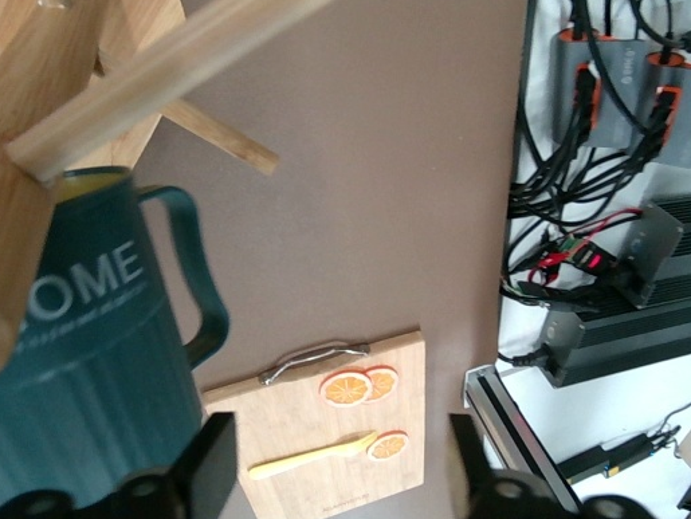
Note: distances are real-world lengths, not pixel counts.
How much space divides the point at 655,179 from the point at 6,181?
597mm

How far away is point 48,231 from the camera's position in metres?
0.131

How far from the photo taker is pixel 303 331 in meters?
0.525

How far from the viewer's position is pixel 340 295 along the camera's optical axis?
50.9 cm

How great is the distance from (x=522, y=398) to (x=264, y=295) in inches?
18.19

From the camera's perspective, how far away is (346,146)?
41.3 cm

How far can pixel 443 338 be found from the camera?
59.4 centimetres

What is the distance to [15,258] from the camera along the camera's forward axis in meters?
0.090

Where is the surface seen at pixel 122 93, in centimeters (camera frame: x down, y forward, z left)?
(-3.0, 9.6, 4.0)

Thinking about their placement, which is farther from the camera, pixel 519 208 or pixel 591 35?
pixel 519 208

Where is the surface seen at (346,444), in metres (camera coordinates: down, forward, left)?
(0.228, 0.640, -0.002)

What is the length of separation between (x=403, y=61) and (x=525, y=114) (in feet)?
0.419

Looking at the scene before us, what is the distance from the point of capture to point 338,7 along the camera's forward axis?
0.346m

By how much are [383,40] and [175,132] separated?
6.31 inches

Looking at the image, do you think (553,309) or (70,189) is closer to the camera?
(70,189)

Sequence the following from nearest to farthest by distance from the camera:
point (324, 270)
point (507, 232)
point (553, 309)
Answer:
point (324, 270) < point (507, 232) < point (553, 309)

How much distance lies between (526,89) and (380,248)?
18.8 cm

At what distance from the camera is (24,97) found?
0.128 metres

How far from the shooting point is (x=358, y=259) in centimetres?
48.7

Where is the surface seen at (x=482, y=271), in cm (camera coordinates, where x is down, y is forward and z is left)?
(1.3, 54.4, -14.5)

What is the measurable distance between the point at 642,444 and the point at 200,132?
3.478 feet

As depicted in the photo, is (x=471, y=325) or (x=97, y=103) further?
(x=471, y=325)

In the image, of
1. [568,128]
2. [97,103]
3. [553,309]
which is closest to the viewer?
[97,103]
